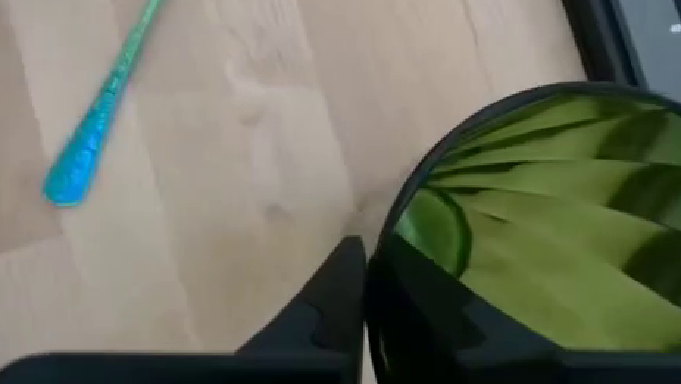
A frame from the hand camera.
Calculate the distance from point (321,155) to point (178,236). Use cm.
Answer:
8.1
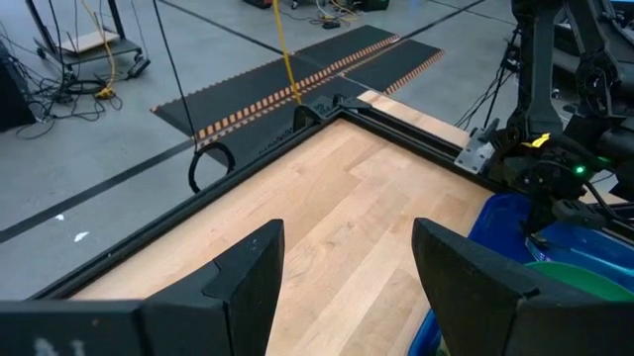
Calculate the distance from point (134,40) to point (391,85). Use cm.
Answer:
237.6
